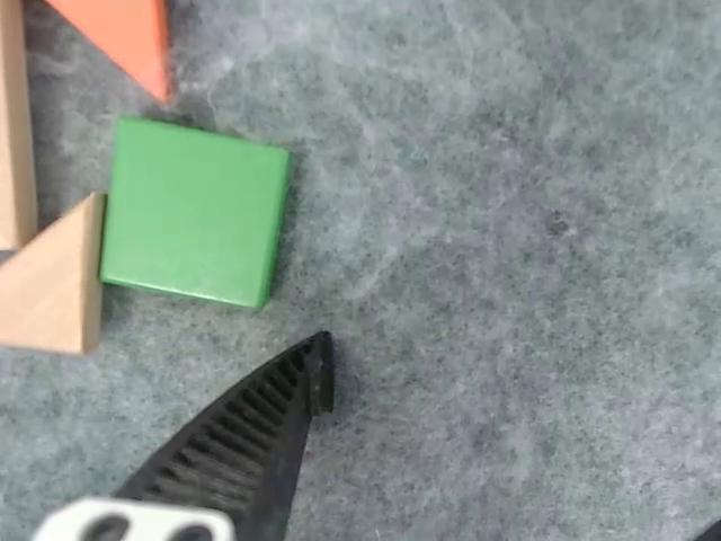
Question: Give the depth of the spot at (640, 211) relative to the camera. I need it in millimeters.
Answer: 130

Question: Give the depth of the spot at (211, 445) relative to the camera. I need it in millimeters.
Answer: 85

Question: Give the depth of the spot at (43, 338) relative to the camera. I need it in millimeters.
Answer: 104

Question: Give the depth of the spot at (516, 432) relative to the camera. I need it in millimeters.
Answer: 134

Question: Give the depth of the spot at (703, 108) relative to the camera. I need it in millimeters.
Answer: 129

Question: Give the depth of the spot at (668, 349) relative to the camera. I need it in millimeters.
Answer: 137

